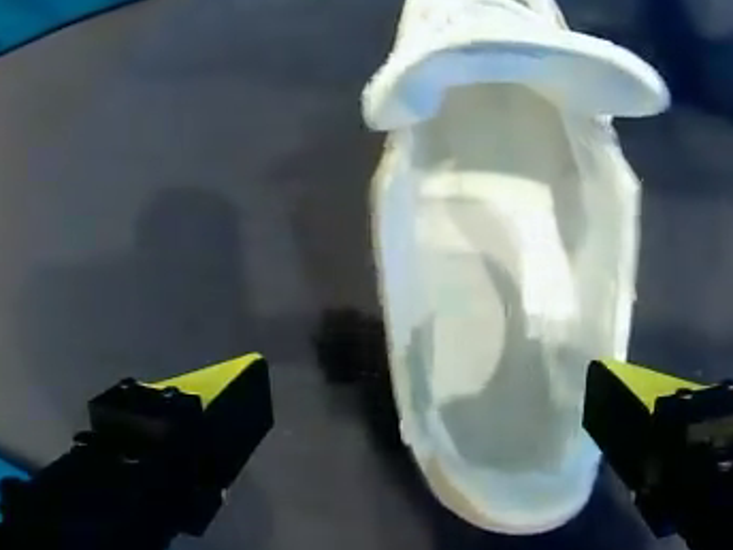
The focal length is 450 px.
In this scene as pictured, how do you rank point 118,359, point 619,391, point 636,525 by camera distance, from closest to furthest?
point 619,391
point 636,525
point 118,359

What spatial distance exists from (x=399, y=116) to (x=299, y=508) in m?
0.23

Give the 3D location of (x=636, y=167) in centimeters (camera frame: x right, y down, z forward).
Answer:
(15.6, -5.8, 22.3)

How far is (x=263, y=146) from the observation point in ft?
0.87

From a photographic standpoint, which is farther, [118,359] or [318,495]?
[118,359]

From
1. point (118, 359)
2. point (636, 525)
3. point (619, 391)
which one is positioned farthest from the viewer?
point (118, 359)

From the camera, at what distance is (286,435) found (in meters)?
0.25

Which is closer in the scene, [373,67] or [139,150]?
[373,67]

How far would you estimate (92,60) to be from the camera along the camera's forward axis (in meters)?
0.30

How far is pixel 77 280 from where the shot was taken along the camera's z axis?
283mm

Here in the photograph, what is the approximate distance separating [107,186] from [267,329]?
161 mm

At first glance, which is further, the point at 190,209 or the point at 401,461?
the point at 190,209

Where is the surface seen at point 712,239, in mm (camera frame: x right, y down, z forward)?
(204, -12, 211)

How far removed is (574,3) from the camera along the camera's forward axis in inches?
9.26

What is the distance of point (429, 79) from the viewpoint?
0.10 metres

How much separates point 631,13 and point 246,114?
270 mm

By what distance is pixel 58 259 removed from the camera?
288 mm

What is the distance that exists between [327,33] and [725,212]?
0.927ft

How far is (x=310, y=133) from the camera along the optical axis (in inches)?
10.19

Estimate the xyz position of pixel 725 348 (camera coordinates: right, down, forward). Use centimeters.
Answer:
(20.9, 5.6, 20.5)

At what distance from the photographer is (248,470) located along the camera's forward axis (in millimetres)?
251

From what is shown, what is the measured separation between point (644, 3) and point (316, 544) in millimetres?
417

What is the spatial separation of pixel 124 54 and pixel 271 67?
143 millimetres
